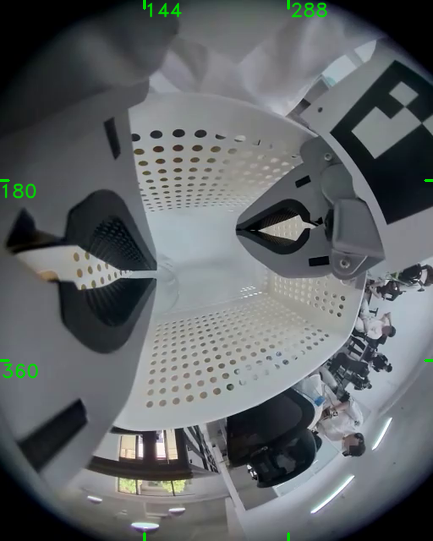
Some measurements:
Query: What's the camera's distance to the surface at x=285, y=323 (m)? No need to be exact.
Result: 0.23 m
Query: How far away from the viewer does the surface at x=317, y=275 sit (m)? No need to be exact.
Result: 0.08 m
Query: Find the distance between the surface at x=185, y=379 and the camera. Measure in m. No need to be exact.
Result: 0.14 m
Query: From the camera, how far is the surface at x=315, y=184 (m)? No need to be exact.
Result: 0.06 m
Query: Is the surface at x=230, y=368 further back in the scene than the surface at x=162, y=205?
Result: No
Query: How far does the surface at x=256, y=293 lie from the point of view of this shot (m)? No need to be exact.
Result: 0.35 m
